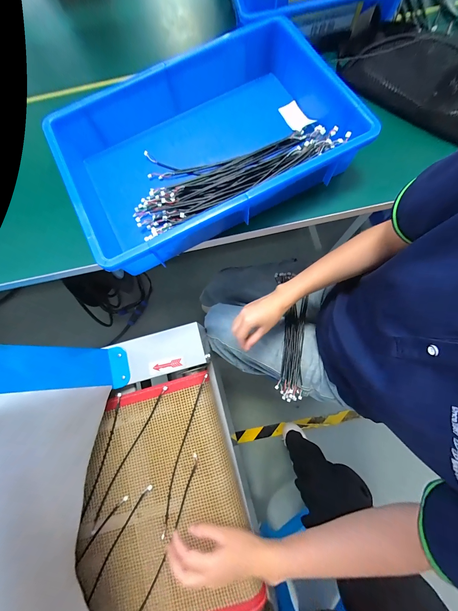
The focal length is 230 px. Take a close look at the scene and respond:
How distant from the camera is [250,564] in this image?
31.1 centimetres

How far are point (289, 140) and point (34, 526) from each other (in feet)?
2.151

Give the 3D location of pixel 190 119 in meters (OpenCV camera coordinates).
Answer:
(-0.071, -0.343, 0.425)

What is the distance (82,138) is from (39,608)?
0.655 meters

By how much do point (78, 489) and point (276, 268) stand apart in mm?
575

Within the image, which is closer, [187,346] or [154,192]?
[154,192]

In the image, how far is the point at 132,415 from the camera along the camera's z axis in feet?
1.484

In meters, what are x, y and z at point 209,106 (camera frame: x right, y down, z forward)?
(-0.036, -0.369, 0.427)

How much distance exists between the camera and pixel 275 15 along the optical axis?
37.8 centimetres

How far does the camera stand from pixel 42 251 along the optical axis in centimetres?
75.2

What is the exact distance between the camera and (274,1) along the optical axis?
40.8cm

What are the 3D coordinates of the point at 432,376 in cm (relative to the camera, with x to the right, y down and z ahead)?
(21.4, 7.5, 24.2)

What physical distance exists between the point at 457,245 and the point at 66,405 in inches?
20.31

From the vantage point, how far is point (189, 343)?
0.466 metres

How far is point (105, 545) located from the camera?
408 mm

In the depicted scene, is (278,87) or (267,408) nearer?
(278,87)

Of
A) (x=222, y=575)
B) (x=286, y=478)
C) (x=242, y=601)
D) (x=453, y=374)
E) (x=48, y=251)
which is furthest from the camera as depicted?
(x=286, y=478)

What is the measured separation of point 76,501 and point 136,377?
20.0cm

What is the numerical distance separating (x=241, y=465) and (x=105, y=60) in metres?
1.531

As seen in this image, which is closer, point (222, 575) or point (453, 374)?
point (453, 374)

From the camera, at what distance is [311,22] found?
413 millimetres

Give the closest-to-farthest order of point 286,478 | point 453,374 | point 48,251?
point 453,374 < point 48,251 < point 286,478

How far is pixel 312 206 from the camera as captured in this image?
1.315ft
